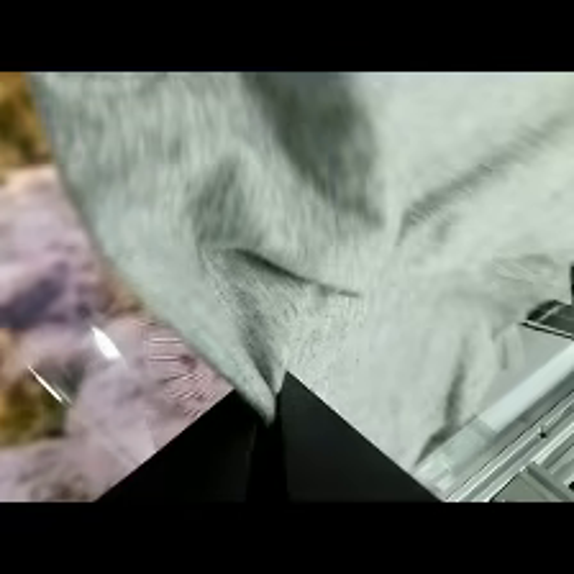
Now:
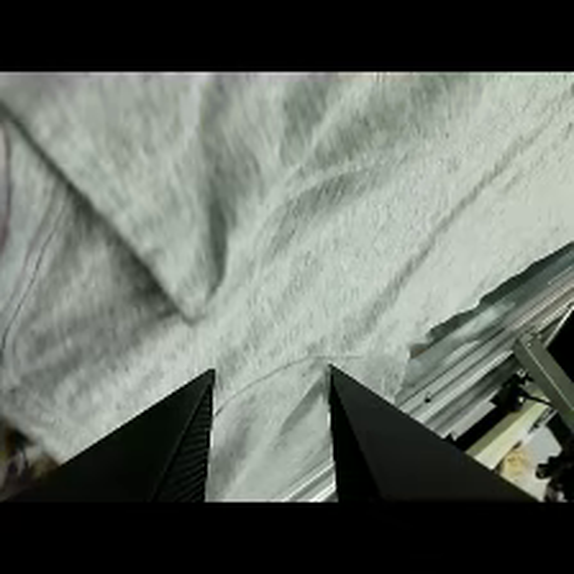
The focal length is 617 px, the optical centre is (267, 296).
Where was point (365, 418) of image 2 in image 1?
on the gripper
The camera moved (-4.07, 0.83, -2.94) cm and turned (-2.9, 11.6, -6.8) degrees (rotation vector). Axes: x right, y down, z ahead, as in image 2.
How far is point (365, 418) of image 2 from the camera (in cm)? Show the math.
Match in image 1: it moves with the camera, so can't triangulate
Estimated depth ≈ 13.7 cm
